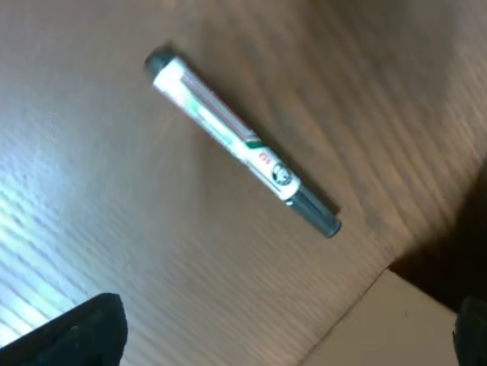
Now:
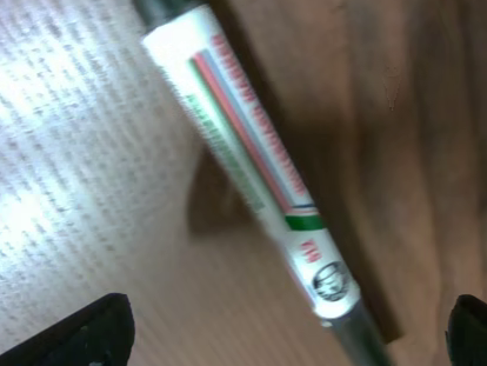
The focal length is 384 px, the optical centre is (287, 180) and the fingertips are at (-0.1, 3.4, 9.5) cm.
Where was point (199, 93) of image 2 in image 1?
[186, 94]
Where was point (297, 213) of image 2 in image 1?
[250, 139]
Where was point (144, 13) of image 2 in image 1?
[152, 69]
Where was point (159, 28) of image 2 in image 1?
[160, 72]
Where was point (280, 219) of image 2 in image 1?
[243, 145]
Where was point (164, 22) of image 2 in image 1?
[162, 69]
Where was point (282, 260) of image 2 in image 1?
[252, 173]
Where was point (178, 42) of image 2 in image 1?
[171, 74]
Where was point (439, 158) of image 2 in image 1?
[310, 98]
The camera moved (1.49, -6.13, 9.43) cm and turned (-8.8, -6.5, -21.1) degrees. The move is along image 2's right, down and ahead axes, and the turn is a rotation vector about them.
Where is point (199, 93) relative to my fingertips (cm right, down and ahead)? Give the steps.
In image 1: (186, 94)
Lens distortion: small
Corrected for the turn = (186, 94) rotated by (8.8, 6.5, 21.1) degrees = (276, 8)
Shift in y = 8 - 93 = -85 px
Pixels from centre = 8 - 180 = -172 px
Depth = (focal length * move down - pixels from centre * move ahead) / shift = (384 * (-6.13) - (-172) * 9.43) / (-85) = (-2353.92 - (-1621.96)) / (-85) = -731.96 / (-85) = 8.6 cm
Right of the camera = (x - centre x) * depth / focal length = (199 - 287) * 8.6 / 384 = -2.0 cm
Down from the camera = (y - centre y) * depth / focal length = (93 - 180) * 8.6 / 384 = -1.9 cm
Offset = (right, down, depth) - fingertips = (-2.0, -1.9, 8.6) - (-0.1, 3.4, 9.5) = (-1.9, -5.3, -0.9) cm
Would closing now pinch that exact spot? no
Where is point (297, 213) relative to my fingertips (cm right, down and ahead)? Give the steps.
In image 1: (250, 139)
Lens distortion: small
Corrected for the turn = (250, 139) rotated by (8.8, 6.5, 21.1) degrees = (321, 76)
Shift in y = 76 - 213 = -137 px
Pixels from centre = 76 - 180 = -104 px
Depth = (focal length * move down - pixels from centre * move ahead) / shift = (384 * (-6.13) - (-104) * 9.43) / (-137) = (-2353.92 - (-980.72)) / (-137) = -1373.2 / (-137) = 10.0 cm
Right of the camera = (x - centre x) * depth / focal length = (297 - 287) * 10.0 / 384 = 0.3 cm
Down from the camera = (y - centre y) * depth / focal length = (213 - 180) * 10.0 / 384 = 0.9 cm
Offset = (right, down, depth) - fingertips = (0.3, 0.9, 10.0) - (-0.1, 3.4, 9.5) = (0.4, -2.5, 0.5) cm
Would closing now pinch that exact spot? no
